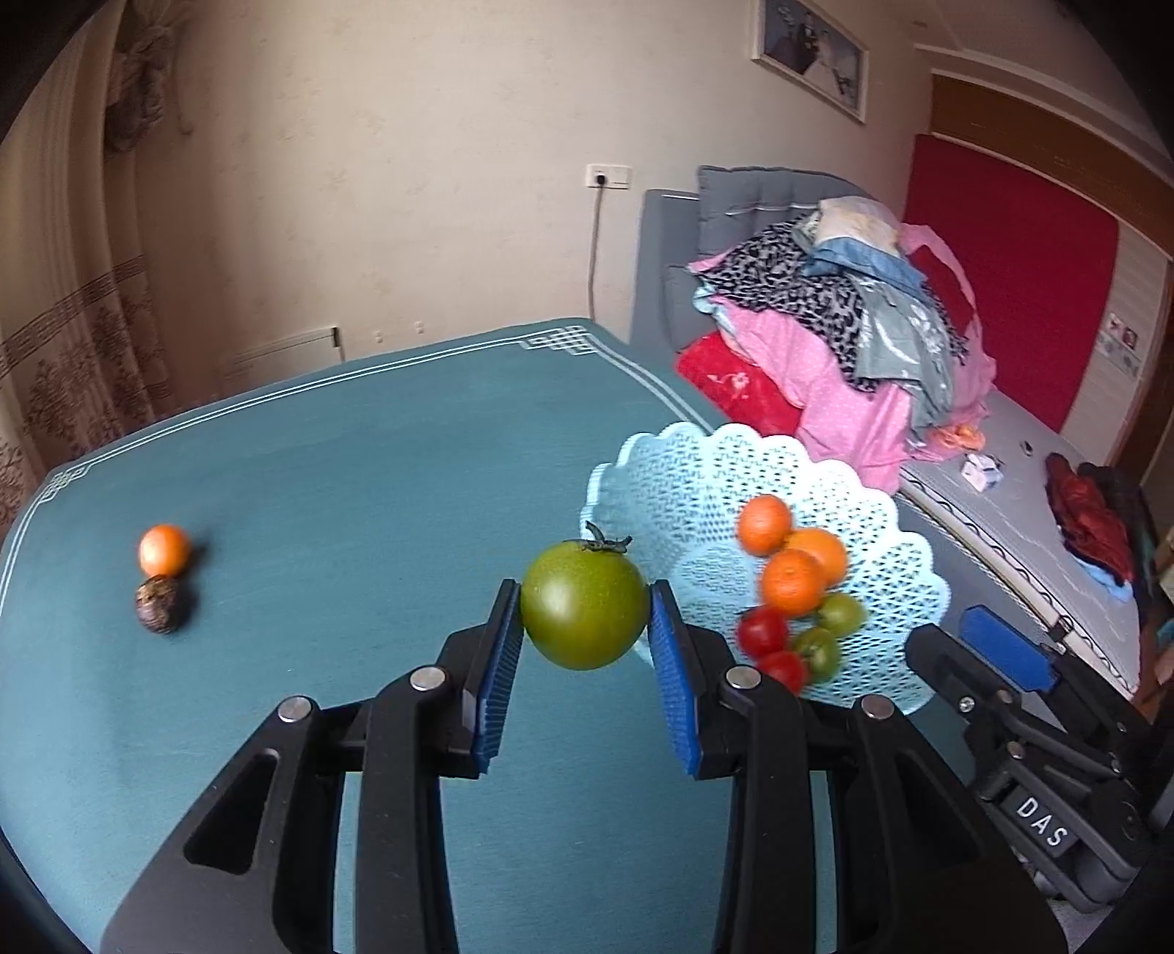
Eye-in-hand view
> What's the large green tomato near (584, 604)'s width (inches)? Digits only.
1.3
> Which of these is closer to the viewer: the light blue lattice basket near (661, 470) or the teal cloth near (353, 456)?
light blue lattice basket
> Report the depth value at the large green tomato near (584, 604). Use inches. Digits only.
4.2
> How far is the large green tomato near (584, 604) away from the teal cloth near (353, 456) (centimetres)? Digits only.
28.9
